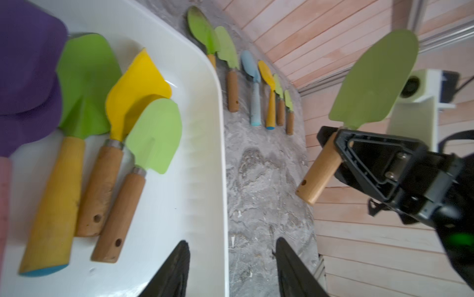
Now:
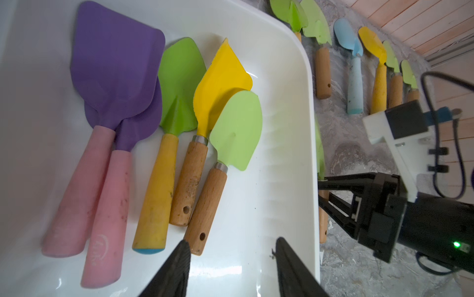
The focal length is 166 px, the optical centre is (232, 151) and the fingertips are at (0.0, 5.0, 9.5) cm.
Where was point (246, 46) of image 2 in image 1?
[164, 57]
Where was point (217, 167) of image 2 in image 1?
[134, 172]
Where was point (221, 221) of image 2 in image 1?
[140, 224]
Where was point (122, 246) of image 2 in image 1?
[0, 275]
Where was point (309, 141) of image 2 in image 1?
[219, 146]
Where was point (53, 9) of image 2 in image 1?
out of view
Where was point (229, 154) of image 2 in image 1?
[148, 158]
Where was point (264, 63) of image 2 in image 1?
[182, 76]
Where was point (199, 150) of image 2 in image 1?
[112, 155]
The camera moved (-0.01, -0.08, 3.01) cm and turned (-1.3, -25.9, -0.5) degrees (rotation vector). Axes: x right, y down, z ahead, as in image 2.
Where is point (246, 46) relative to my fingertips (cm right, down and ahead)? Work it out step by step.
Match in image 1: (164, 57)
Lens distortion: small
With the camera's turn undone = (164, 57) rotated by (1.3, 25.9, 0.5) degrees = (243, 59)
Parallax in y = 59 - 46 = 13 px
Pixels from centre = 59 - 151 = -92 px
Depth = (focal length * move down - pixels from centre * move ahead) / parallax = (166 * (-0.08) - (-92) * 3.01) / 13 = (-13.28 - (-276.92)) / 13 = 263.64 / 13 = 20.3 cm
Right of the camera: about 1.7 cm
Down from the camera: about -12.1 cm
From the fingertips = (right, down, depth) - fingertips = (1.7, -12.1, 20.3) - (0.0, 5.0, 9.5) = (1.7, -17.1, 10.8) cm
Between the fingers? no
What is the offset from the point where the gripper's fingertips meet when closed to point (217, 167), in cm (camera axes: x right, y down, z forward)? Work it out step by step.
Match in image 1: (134, 172)
Lens distortion: small
With the camera's turn undone = (134, 172) rotated by (1.3, 25.9, 0.5) degrees = (218, 165)
Parallax in y = 165 - 167 = -2 px, too small to triangulate
Depth by eye: about 18.2 cm
Right of the camera: about -1.7 cm
Down from the camera: about 1.6 cm
From the fingertips = (right, down, depth) - fingertips = (-1.7, 1.6, 18.2) - (0.0, 5.0, 9.5) = (-1.7, -3.4, 8.7) cm
Between the fingers? no
